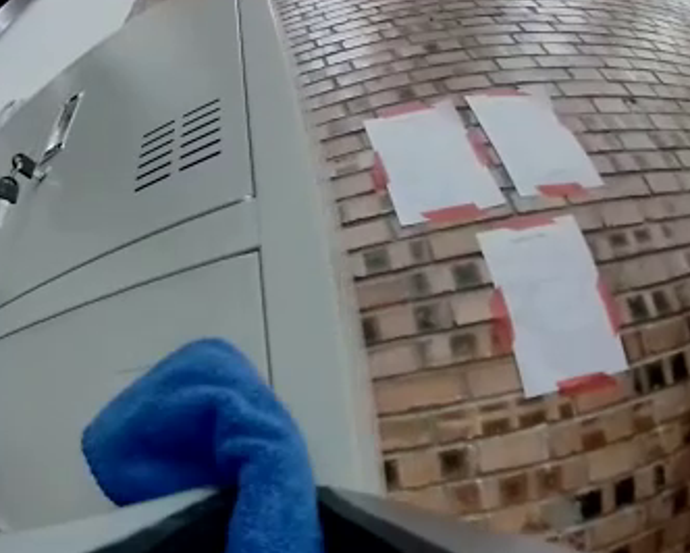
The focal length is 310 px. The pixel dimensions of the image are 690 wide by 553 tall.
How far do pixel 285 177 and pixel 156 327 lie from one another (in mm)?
101

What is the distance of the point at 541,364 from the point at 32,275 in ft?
2.233

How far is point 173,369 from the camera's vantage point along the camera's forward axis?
0.342 ft

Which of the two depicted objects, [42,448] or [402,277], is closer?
[42,448]

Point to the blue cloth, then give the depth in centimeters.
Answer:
(244, 533), 6.8 centimeters

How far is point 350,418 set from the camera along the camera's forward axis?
10.8cm

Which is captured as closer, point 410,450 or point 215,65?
point 215,65

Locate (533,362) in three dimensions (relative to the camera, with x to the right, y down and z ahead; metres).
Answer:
(0.321, 0.133, 0.497)

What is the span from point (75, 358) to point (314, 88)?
898mm

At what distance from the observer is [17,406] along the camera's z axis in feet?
0.439

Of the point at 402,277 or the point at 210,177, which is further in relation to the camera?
the point at 402,277

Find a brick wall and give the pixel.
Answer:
(587,117)

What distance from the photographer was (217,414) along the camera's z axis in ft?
0.307

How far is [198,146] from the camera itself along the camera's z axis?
0.606 feet

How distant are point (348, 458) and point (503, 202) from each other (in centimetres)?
63.6

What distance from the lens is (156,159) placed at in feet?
0.622

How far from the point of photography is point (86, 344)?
0.470 ft

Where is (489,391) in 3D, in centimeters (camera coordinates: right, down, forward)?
(24.4, 18.0, 48.8)

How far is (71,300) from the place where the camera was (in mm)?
157
